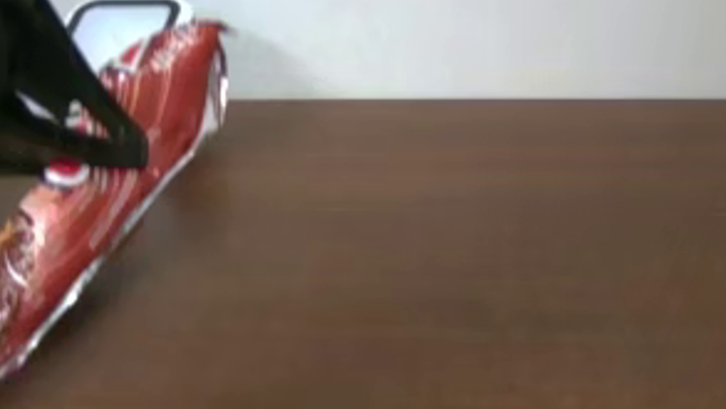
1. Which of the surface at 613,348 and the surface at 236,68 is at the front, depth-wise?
The surface at 613,348.
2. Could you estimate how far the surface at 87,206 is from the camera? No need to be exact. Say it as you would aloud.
Thirty-seven centimetres.
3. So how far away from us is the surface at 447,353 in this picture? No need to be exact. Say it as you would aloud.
Thirty-eight centimetres.
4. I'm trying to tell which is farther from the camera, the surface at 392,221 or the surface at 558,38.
The surface at 558,38.
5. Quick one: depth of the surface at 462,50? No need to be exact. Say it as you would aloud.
Sixty-two centimetres.
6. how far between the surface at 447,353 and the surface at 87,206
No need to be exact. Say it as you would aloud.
Seventeen centimetres.
